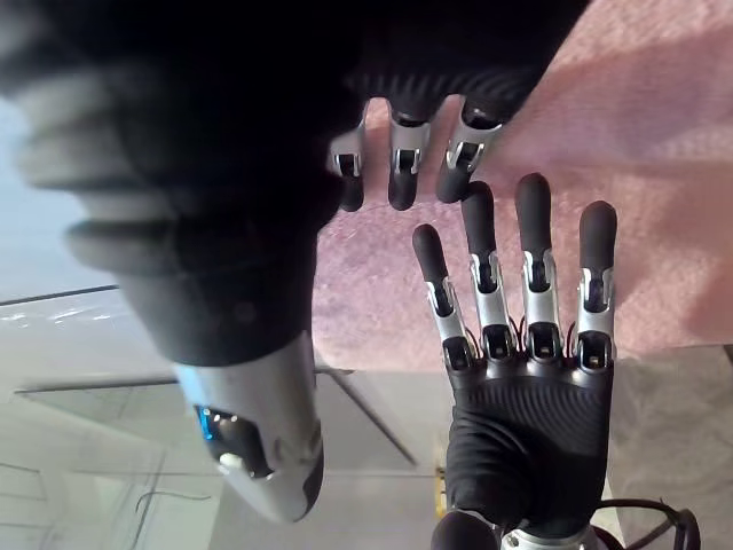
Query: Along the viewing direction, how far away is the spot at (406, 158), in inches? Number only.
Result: 6.1
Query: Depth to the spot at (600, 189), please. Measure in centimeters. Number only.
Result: 20.7
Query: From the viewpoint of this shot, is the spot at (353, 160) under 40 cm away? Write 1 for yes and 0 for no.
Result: 1
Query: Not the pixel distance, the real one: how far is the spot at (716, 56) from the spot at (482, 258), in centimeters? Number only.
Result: 13.1
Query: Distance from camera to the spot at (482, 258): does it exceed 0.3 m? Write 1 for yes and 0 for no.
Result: 0
